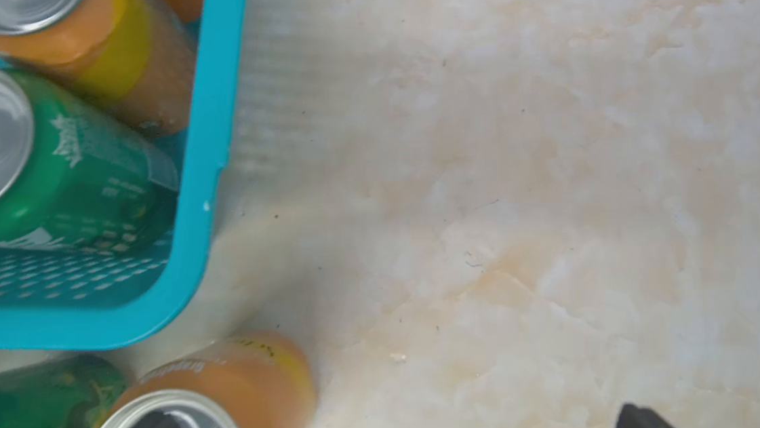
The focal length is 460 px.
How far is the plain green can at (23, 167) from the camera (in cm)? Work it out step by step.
Actual size ≈ 6.2 cm
Edges: (18, 247), (31, 74)
Apparent size = √((31 − 18)² + (247 − 74)²) = 173 px
Distance from the camera = focal length × actual size / apparent size = 460 × 6.2 / 173 = 16.5 cm
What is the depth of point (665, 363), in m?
0.26
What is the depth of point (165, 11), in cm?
22.1
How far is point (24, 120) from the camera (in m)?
0.16
